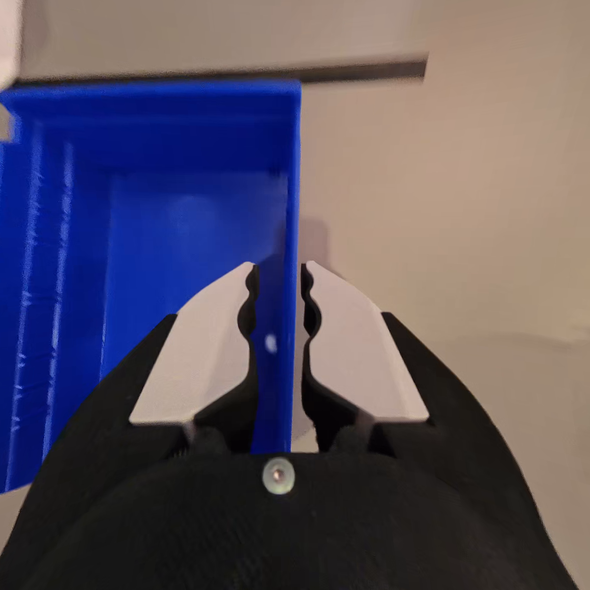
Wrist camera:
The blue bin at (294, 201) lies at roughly 6.7 in from the camera.
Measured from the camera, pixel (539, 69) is 10.3 in away.
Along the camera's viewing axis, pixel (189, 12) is 10.8 in out.
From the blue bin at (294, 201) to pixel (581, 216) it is 10.9 in.
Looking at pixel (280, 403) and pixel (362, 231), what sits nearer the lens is pixel (280, 403).
